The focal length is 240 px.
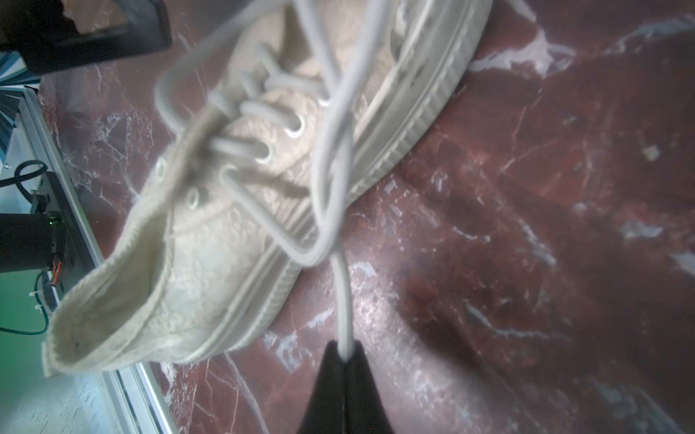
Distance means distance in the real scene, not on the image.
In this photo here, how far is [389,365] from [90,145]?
402 mm

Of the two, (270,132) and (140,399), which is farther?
(140,399)

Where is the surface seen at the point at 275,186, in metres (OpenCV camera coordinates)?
(-0.026, -0.010, 0.096)

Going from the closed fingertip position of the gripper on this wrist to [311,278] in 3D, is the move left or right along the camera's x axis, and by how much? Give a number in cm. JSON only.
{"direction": "left", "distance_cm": 1.9}

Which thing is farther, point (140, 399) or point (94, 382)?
point (94, 382)

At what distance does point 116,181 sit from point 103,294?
20.9cm

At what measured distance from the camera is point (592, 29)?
0.093 m

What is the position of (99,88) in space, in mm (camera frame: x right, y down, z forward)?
(-287, -138, 288)

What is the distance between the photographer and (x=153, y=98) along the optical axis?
23.4cm

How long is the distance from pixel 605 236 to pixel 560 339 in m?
0.040

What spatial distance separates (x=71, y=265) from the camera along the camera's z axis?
290 millimetres

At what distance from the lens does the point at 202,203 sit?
0.307 feet

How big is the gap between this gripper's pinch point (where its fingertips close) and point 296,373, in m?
0.077

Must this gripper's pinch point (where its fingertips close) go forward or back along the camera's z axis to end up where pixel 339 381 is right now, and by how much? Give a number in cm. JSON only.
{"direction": "back", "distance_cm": 2.2}

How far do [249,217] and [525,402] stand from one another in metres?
0.133

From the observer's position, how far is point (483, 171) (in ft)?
0.356

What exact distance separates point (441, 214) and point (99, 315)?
17.0 cm

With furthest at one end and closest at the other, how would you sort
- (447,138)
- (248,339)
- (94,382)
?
(94,382) > (248,339) > (447,138)

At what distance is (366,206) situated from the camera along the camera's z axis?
13.3cm

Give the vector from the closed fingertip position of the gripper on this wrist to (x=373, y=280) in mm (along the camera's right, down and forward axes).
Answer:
(17, -17, 35)

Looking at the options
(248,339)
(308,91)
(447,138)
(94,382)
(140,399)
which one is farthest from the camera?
(94,382)

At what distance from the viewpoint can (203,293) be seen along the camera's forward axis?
0.103m

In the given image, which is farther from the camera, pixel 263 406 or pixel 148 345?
pixel 263 406

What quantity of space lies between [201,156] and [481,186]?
115 millimetres

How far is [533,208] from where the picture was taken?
0.330ft

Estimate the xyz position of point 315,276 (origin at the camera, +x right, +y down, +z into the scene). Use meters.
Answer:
(-0.015, 0.035, 0.147)

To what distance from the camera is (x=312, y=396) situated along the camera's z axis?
6.8cm
